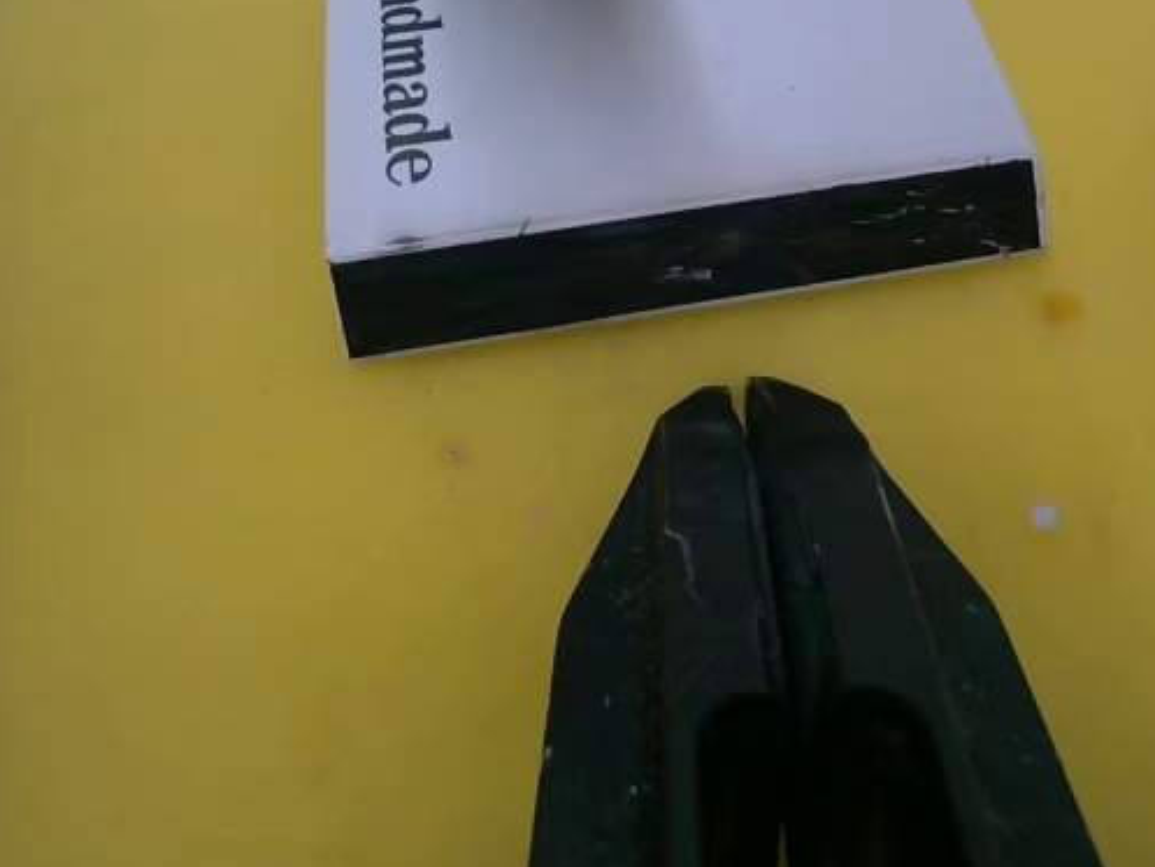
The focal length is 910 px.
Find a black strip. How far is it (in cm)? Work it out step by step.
Location: (521, 284)
Edge pixels: (343, 311), (1034, 202)
Apparent span = √((1034 − 343)² + (311 − 202)²) = 700 px
Actual span ≈ 8.2 cm
Distance from the camera = focal length × actual span ÷ apparent span = 910 × 8.2 ÷ 700 = 10.7 cm
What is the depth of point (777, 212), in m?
0.106
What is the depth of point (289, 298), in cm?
10.7
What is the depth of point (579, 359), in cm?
10.4
